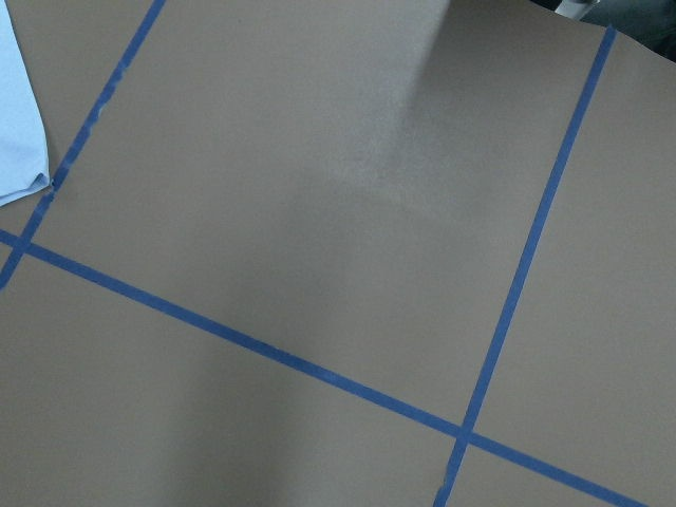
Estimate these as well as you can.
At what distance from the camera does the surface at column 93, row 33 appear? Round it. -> about 44cm
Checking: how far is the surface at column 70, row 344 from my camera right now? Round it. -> about 40cm
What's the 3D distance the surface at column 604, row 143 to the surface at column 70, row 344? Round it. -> about 50cm
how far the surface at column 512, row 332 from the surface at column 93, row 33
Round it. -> about 46cm
